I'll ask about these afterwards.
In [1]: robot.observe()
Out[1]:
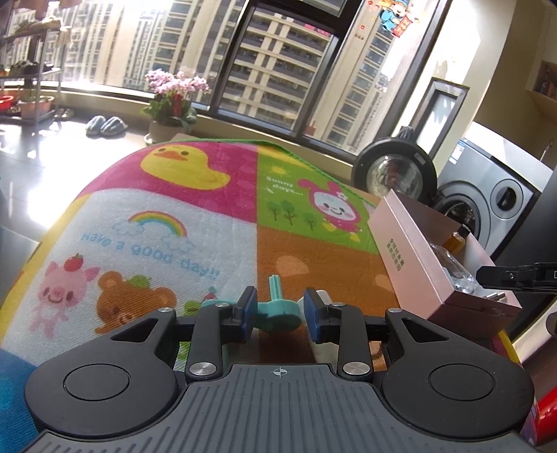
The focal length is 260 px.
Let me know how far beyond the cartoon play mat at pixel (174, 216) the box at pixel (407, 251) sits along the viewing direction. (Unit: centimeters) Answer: ~4 cm
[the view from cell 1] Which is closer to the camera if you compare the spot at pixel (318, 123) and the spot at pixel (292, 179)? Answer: The spot at pixel (292, 179)
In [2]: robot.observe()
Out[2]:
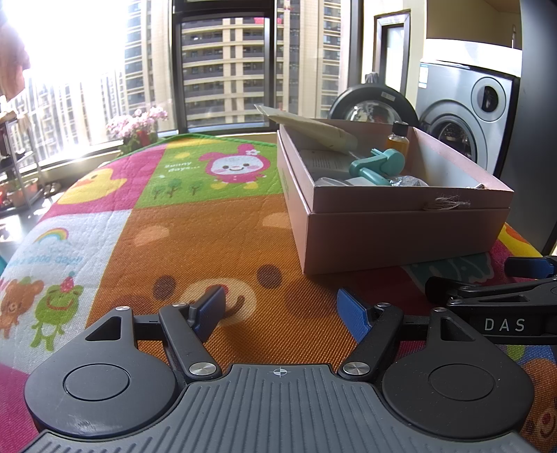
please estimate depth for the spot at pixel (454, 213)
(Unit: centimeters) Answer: ~16 cm
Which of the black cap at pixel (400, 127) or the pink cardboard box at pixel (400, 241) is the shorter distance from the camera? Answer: The pink cardboard box
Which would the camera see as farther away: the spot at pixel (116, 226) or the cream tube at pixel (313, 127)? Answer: The cream tube at pixel (313, 127)
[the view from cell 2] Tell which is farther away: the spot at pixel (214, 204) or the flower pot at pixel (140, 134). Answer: The flower pot at pixel (140, 134)
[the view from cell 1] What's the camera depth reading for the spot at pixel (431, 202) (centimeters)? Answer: ~130 cm
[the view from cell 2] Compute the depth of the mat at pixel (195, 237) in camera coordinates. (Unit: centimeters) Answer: ~22 cm
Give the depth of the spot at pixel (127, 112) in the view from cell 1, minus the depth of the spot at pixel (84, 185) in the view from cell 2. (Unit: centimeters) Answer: 127 cm
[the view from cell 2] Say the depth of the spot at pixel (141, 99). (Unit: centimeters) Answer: ~162 cm
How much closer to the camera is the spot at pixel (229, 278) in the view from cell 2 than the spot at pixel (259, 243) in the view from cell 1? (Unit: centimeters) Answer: 8 cm
